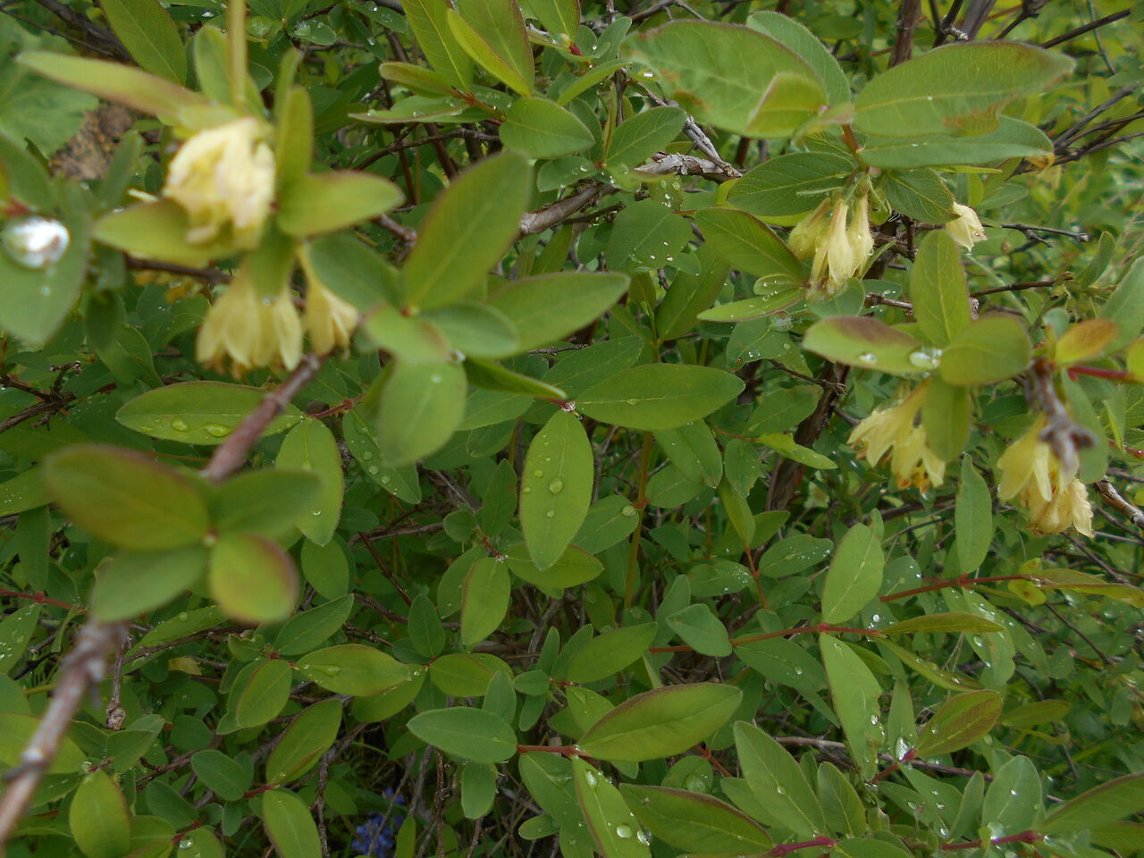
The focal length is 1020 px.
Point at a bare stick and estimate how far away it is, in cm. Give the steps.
Pixel: (260, 421)
Opposite edges: (207, 478), (317, 357)
Size in pixels = √((317 - 207)² + (478 - 357)²) = 164 px
Actual size ≈ 2.5 cm
Depth = focal length · actual size / size in pixels = 1020 · 2.5 / 164 = 15.5 cm
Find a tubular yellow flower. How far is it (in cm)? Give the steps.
Pixel: (224, 182)
Opposite edges: (217, 237), (231, 121)
Size in pixels = √((231 - 217)² + (237 - 121)²) = 117 px
Actual size ≈ 1.8 cm
Depth = focal length · actual size / size in pixels = 1020 · 1.8 / 117 = 15.7 cm
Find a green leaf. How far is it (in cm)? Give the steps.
Pixel: (954, 89)
Opposite edges: (856, 114), (1071, 60)
Size in pixels = √((1071 - 856)² + (114 - 60)²) = 222 px
Actual size ≈ 4.4 cm
Depth = focal length · actual size / size in pixels = 1020 · 4.4 / 222 = 20.2 cm
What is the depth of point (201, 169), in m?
0.156
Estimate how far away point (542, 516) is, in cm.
23.7
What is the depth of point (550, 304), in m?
0.183
